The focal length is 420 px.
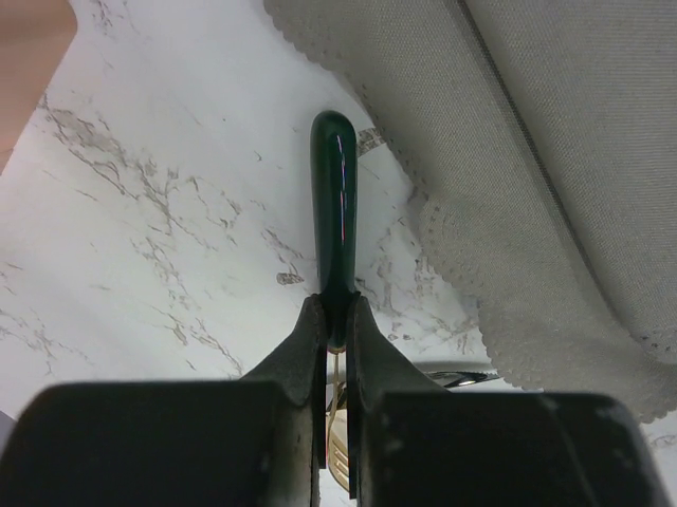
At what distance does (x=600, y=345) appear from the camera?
0.399ft

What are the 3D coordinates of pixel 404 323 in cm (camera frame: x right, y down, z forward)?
(2.2, 2.5, 15.4)

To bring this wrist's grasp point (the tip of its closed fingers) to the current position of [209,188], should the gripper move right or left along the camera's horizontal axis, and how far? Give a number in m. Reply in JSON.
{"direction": "left", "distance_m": 0.043}

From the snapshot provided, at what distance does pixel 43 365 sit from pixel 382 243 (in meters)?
0.228

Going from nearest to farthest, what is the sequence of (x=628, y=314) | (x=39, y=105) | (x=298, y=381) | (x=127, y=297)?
(x=298, y=381) < (x=628, y=314) < (x=39, y=105) < (x=127, y=297)

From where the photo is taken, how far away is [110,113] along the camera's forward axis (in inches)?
5.11

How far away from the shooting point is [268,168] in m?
0.129

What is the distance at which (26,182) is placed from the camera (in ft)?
0.513

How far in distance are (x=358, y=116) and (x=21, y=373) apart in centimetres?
27.2

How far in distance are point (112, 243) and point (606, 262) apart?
0.170 metres

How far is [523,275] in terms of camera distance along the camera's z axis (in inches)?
4.66

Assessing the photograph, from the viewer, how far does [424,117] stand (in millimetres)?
103

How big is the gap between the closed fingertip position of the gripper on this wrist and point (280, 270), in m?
0.025

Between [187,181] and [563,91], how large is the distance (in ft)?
0.367

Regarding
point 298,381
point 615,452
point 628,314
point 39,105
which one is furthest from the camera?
point 39,105

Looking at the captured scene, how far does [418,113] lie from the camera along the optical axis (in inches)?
4.05

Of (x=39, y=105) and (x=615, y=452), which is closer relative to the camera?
(x=615, y=452)

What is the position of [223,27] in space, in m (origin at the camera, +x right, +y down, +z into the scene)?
(-0.031, -0.059, 0.107)

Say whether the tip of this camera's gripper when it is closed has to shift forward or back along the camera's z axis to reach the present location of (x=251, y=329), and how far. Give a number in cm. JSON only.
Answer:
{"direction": "forward", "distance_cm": 2.7}

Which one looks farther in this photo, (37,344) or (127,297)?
(37,344)

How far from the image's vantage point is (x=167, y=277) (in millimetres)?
169

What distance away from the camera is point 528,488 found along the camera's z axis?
0.028 m

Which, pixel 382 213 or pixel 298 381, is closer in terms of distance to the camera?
pixel 298 381

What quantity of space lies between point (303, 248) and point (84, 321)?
0.134 meters

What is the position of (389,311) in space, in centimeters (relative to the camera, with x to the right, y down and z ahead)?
(1.6, 2.0, 15.1)

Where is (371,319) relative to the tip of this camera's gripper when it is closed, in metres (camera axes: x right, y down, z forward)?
(0.009, 0.000, -0.031)

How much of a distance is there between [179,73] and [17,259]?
134mm
